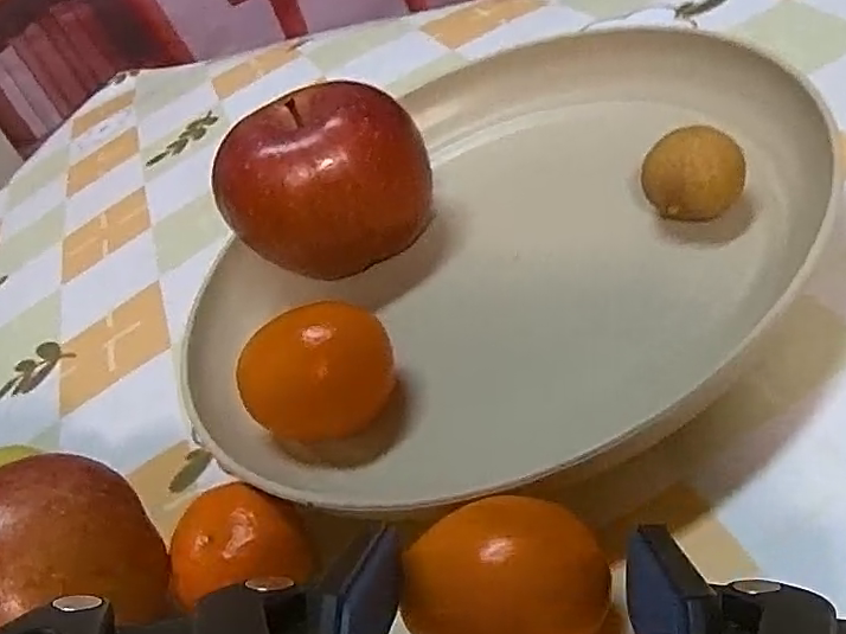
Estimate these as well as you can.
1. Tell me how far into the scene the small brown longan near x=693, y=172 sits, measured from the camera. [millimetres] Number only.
232
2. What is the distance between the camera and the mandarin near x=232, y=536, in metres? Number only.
0.194
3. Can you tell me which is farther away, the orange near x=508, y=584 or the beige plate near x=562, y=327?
beige plate
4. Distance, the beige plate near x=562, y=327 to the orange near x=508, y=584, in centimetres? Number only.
11.1
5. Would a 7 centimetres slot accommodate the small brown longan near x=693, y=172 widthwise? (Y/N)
Y
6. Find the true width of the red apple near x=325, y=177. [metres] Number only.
0.065
